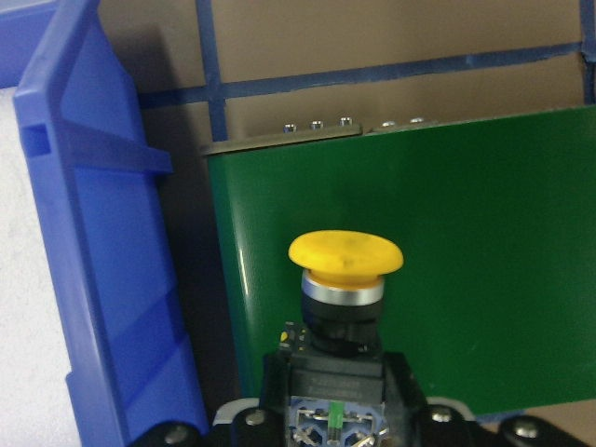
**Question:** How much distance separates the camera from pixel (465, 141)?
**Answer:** Roughly 21.4cm.

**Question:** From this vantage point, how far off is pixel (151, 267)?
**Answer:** The depth is 23.5cm.

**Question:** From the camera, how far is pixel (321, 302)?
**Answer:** Estimated at 15.2cm.

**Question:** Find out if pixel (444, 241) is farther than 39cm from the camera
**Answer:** Nope

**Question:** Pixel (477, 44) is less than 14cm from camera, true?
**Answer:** Nope

